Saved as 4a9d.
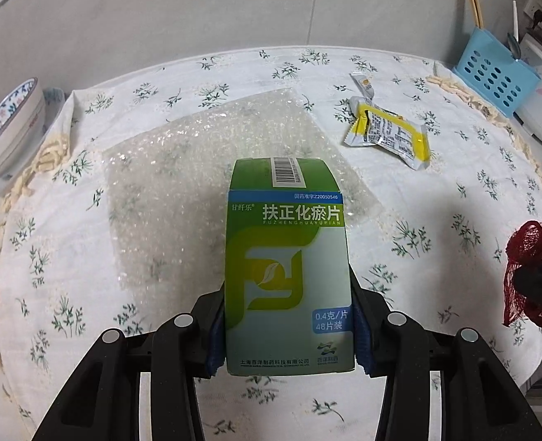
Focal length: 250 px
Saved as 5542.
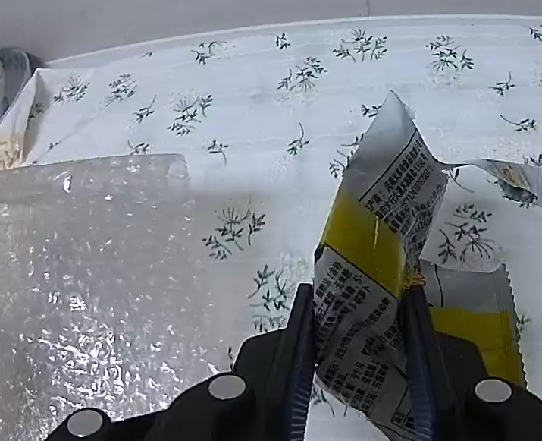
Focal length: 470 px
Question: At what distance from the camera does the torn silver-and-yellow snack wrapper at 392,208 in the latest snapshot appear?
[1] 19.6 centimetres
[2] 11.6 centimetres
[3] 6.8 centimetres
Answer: 2

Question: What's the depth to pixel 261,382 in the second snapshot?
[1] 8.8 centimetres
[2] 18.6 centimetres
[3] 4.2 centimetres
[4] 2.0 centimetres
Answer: 1

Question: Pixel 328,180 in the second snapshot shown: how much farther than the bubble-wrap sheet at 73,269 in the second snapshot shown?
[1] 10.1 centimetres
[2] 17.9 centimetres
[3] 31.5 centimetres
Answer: 1

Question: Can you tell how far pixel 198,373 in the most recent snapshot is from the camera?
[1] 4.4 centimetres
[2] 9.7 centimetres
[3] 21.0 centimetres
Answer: 3

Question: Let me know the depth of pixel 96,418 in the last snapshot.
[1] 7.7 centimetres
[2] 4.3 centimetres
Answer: 1

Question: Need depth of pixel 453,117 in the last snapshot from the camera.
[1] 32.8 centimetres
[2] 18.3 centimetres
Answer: 1

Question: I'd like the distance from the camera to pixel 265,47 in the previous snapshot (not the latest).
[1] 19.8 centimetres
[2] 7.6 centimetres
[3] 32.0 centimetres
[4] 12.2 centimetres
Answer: 3

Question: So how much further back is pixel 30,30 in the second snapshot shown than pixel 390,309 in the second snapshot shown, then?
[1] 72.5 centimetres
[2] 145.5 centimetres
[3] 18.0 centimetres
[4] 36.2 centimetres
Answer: 4

